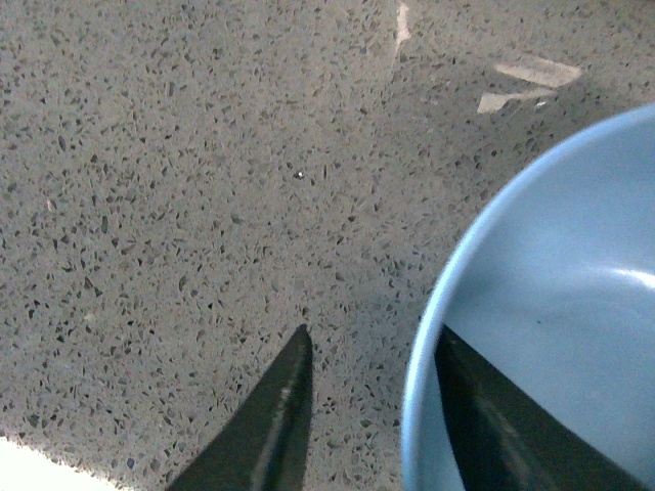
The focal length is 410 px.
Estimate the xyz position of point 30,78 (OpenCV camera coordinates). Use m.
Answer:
(-0.097, -0.056, 0.132)

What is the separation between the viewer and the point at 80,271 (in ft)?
0.406

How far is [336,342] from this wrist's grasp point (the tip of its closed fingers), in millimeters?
24

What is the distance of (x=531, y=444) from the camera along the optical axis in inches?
2.44

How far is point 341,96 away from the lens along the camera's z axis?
0.457 ft

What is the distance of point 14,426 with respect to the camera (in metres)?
0.116

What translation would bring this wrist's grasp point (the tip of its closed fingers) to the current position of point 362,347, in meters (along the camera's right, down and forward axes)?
(0.002, 0.008, 0.023)

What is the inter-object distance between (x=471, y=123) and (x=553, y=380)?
0.086 metres

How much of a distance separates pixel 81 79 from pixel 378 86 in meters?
0.099

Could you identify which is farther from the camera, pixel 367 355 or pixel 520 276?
pixel 367 355

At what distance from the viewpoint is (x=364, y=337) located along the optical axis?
125 mm

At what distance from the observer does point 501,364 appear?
118 mm

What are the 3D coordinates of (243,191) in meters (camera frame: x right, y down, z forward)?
(-0.027, -0.019, 0.131)

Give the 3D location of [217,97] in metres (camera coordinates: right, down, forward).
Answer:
(-0.037, -0.052, 0.137)

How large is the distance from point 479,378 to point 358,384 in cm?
5.3

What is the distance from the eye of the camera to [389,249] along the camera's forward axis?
13.0 cm

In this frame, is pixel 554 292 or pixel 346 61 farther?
pixel 346 61

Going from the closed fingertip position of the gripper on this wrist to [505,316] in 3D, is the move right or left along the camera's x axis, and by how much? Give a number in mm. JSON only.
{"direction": "right", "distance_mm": 39}

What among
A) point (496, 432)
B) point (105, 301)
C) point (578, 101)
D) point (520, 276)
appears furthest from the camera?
point (578, 101)

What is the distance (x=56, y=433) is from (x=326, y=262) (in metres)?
0.092

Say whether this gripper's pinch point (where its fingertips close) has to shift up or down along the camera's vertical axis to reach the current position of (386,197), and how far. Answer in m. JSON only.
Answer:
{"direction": "up", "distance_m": 0.039}

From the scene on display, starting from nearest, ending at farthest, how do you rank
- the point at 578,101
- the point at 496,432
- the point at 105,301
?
1. the point at 496,432
2. the point at 105,301
3. the point at 578,101

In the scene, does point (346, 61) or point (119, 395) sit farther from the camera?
point (346, 61)

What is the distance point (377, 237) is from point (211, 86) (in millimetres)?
76

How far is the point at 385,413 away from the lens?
0.397 feet

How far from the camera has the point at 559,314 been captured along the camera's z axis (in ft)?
0.400

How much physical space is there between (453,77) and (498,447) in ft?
0.403
